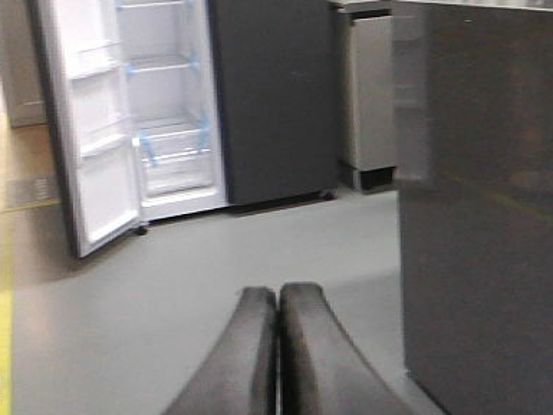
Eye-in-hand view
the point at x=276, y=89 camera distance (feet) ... 9.4
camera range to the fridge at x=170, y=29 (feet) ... 10.5
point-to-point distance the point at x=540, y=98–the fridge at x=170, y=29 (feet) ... 7.7
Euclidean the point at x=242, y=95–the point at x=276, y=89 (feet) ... 0.5
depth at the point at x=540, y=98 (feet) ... 3.7
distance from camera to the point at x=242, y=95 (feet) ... 9.3
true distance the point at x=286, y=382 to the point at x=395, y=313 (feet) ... 6.7
